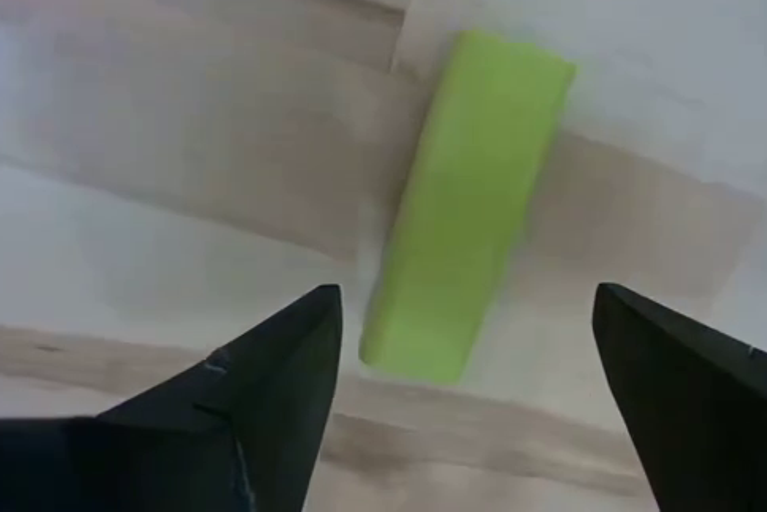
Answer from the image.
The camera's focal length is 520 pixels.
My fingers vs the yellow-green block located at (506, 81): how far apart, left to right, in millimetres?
Right 4 millimeters
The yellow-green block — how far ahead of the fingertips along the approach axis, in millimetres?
8 millimeters
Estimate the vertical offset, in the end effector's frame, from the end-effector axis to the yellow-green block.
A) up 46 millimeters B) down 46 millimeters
A
